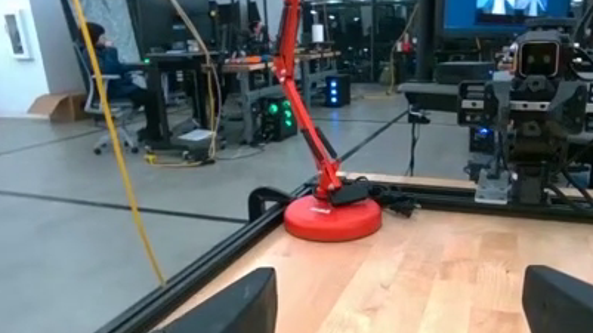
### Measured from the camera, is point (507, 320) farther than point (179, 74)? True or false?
False.

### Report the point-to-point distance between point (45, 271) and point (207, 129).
2.52 metres.

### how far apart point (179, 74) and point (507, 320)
4.70 metres.

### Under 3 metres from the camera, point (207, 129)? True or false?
False.

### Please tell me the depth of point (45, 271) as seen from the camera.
2.42 metres.

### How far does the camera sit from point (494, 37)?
1.26 metres.

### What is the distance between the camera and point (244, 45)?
4.95 metres.

